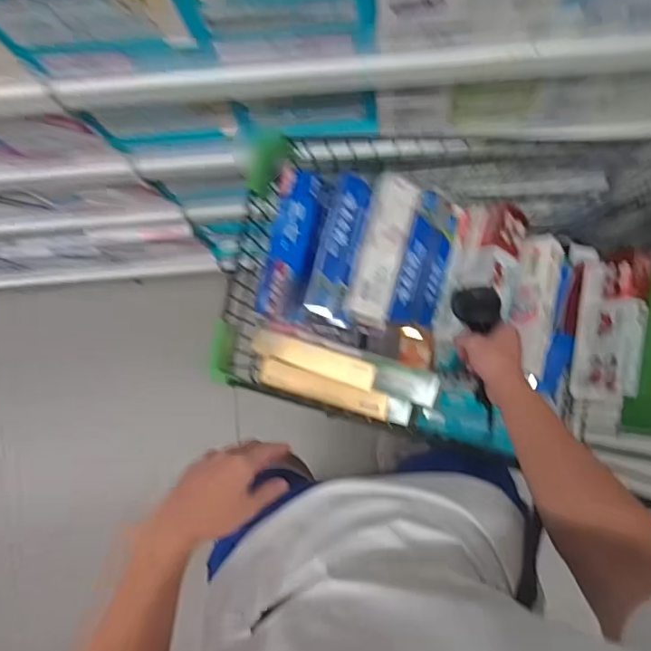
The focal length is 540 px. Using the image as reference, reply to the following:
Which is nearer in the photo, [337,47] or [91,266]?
[337,47]

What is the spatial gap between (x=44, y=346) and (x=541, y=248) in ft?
4.533

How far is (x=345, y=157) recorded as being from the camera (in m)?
0.776

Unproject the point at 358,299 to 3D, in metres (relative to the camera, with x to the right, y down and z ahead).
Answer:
(0.049, -0.036, 0.780)

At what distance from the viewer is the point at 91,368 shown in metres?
1.696

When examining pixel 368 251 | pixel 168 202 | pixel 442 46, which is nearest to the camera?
pixel 442 46

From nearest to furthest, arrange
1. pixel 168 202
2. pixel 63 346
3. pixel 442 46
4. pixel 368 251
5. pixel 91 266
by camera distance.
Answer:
pixel 442 46, pixel 368 251, pixel 168 202, pixel 91 266, pixel 63 346

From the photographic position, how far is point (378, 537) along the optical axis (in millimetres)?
450

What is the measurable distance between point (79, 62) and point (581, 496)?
0.764m

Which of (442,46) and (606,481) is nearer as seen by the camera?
(606,481)

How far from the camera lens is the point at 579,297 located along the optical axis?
88.7cm

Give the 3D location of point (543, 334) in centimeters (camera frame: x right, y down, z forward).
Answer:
(34.6, 1.4, 82.3)

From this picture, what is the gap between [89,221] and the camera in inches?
48.07

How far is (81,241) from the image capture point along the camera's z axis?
1.265m

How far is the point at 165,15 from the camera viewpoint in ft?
2.149

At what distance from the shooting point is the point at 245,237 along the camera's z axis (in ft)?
2.555

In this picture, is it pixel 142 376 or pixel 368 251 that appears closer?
pixel 368 251

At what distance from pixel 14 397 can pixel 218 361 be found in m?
1.181

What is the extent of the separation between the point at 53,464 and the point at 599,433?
158.2 centimetres

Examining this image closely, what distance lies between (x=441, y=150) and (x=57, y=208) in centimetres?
80.7

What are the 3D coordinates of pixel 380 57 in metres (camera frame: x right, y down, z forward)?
(0.074, -0.338, 0.712)

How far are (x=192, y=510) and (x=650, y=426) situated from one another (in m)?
0.652

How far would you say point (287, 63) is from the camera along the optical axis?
737 millimetres
